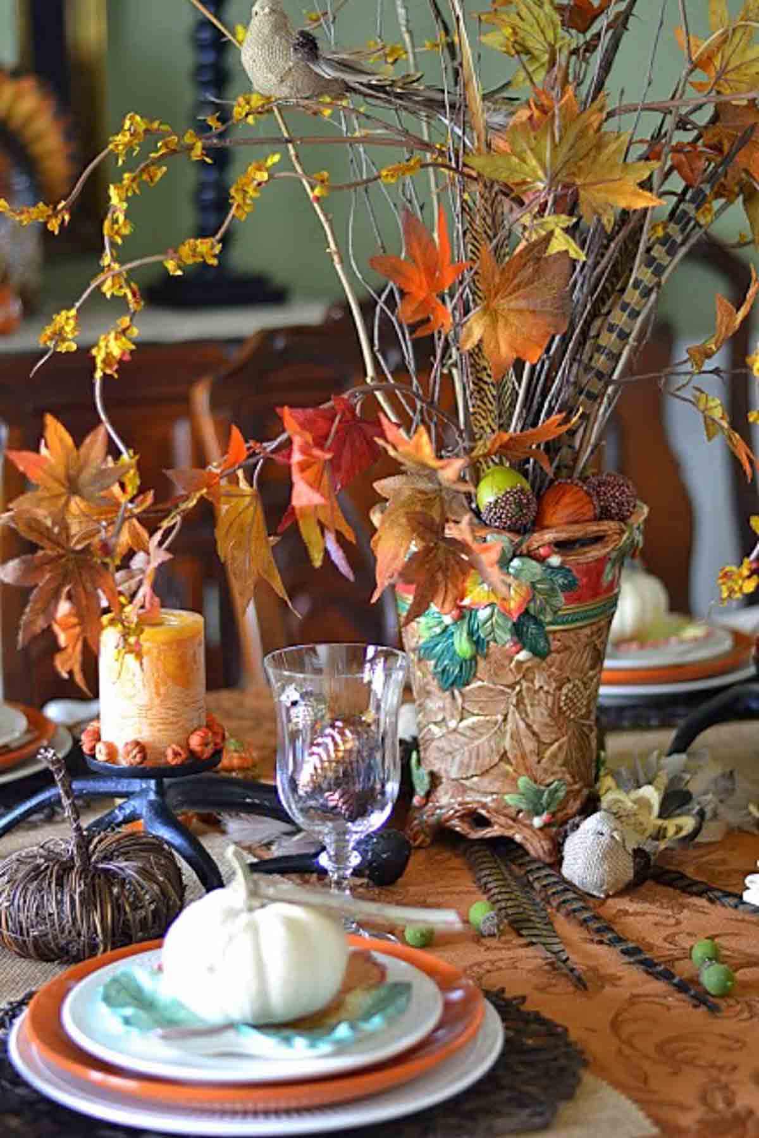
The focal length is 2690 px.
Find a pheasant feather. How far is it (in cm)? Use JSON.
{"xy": [629, 313], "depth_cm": 200.2}
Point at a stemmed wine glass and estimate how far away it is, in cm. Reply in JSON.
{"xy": [337, 745], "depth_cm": 179.1}
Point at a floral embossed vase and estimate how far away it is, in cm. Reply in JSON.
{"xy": [517, 688], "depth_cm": 200.2}
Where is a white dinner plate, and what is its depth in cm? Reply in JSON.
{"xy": [241, 1061], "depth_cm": 149.6}
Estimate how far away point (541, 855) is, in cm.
199.8
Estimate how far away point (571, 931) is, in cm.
185.5
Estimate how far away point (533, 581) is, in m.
1.959
